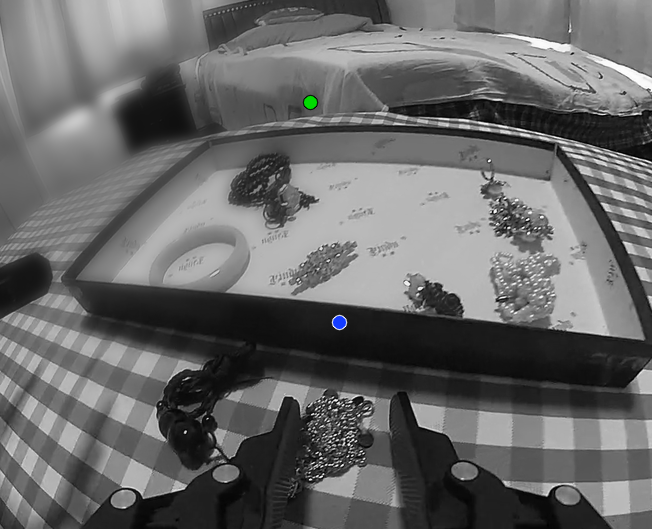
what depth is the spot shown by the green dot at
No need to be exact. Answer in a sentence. The distance between the camera and the spot shown by the green dot comes out to 59 cm.
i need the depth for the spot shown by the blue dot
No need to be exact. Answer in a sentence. In camera coordinates, the spot shown by the blue dot has a depth of 13 cm.
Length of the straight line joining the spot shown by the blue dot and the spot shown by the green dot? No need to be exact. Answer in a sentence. The segment joining the spot shown by the blue dot and the spot shown by the green dot has a length of 56 cm.
